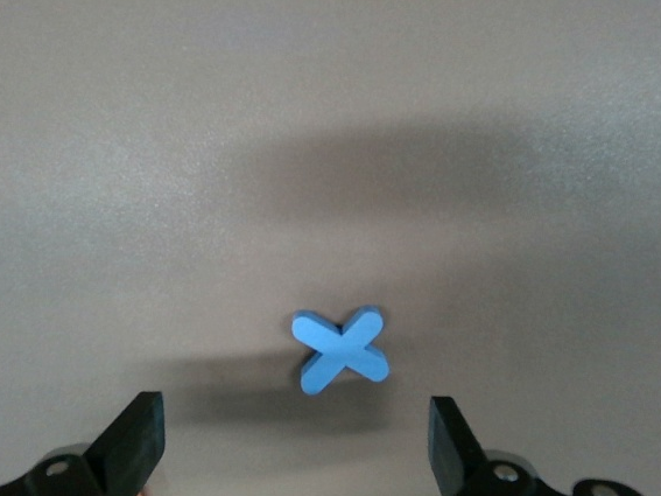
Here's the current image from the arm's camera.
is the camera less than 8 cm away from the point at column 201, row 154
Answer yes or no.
No.
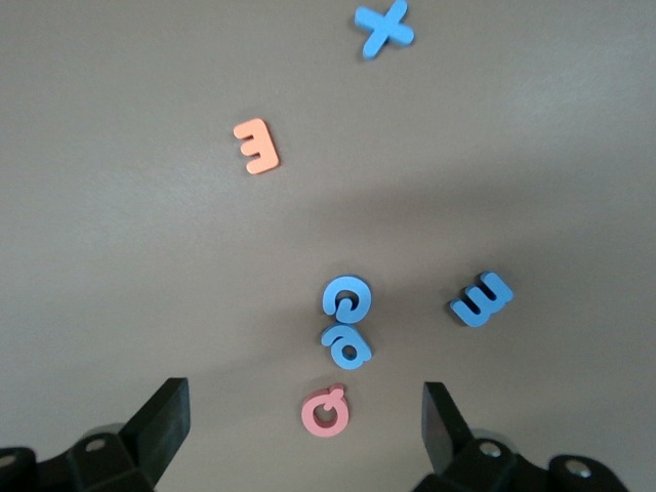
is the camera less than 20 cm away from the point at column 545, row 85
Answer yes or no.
No.
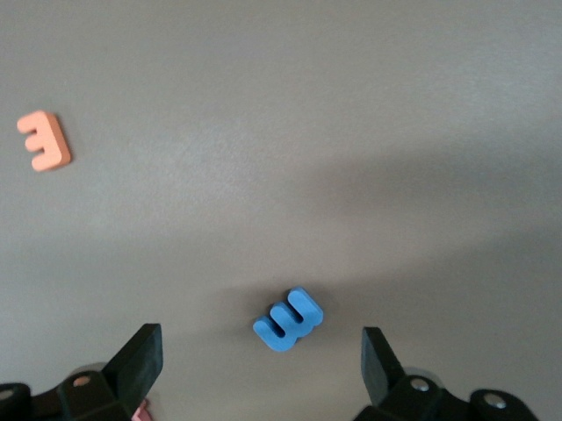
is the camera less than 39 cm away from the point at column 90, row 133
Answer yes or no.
Yes.
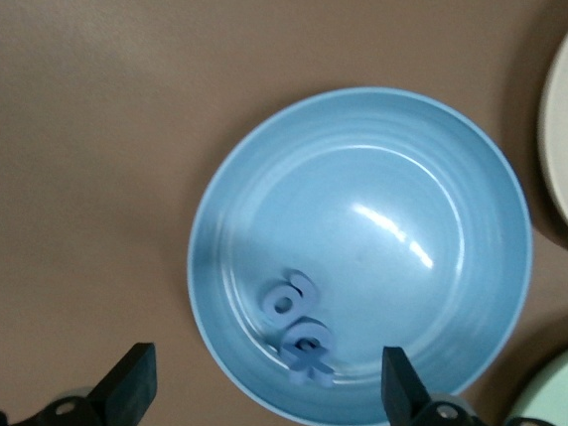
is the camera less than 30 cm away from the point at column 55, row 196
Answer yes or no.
Yes.
